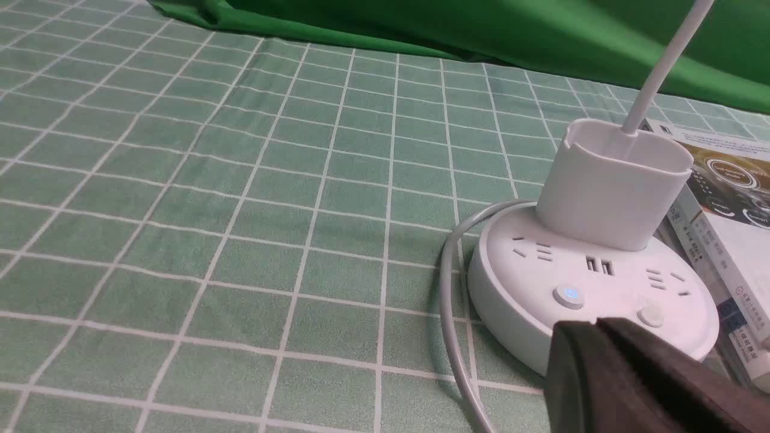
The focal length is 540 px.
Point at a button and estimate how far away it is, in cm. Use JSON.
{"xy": [568, 295], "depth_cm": 28.4}
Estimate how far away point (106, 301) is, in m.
0.285
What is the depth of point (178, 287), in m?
0.300
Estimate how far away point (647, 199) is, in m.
0.305
